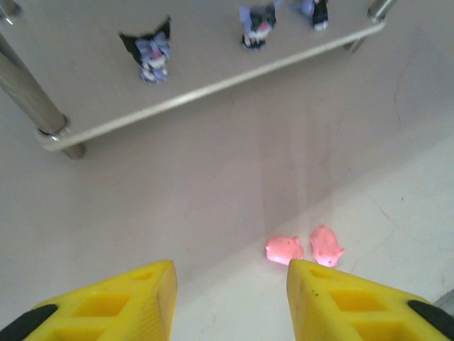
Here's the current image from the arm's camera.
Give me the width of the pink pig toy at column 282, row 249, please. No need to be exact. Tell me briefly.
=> My estimate is 4 cm.
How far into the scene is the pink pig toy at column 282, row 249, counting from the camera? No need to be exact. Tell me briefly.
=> Maybe 31 cm.
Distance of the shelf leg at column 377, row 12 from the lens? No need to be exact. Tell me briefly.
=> Depth: 40 cm.
